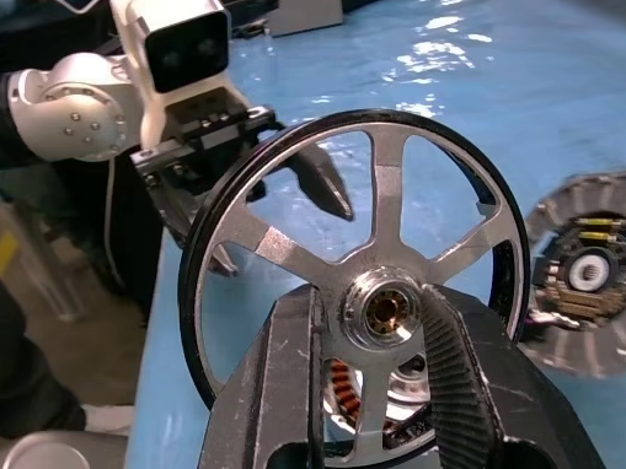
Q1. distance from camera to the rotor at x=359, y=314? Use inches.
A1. 4.0 inches

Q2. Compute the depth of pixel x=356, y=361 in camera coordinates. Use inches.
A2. 4.2 inches

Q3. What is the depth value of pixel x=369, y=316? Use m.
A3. 0.102 meters

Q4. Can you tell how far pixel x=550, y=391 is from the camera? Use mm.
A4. 66 millimeters

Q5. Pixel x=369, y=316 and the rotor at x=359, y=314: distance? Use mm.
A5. 2 millimeters

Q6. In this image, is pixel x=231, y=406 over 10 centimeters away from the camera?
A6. nope

